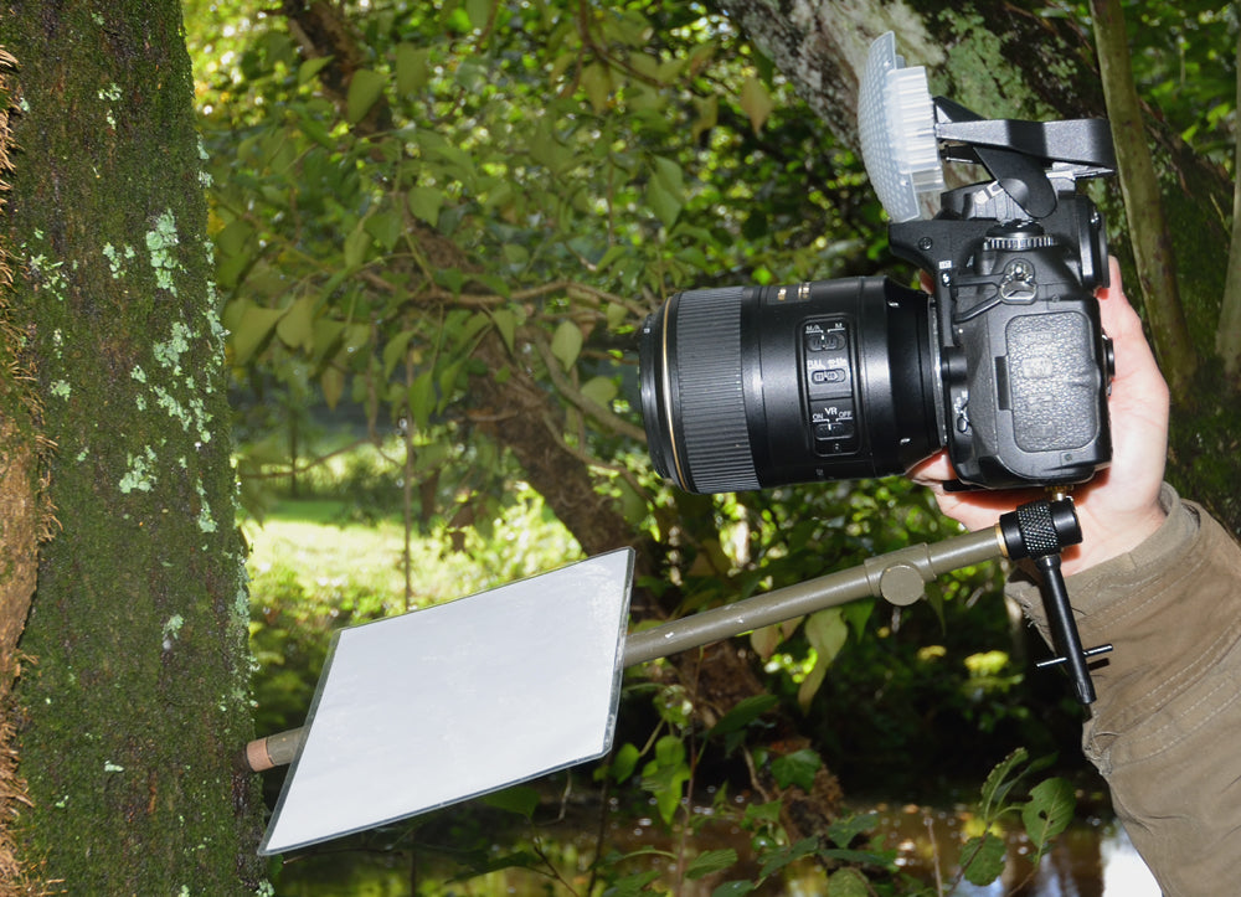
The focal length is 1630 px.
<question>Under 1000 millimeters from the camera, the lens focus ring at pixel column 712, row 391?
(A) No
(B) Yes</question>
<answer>B</answer>
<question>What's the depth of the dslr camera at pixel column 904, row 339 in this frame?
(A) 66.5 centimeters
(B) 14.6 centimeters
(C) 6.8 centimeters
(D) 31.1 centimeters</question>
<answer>A</answer>
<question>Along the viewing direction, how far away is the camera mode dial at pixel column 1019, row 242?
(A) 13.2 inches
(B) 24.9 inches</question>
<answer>B</answer>
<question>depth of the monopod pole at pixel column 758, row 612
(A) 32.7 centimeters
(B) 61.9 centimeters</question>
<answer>B</answer>
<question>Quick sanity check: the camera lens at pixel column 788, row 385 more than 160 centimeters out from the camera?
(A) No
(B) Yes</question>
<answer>A</answer>
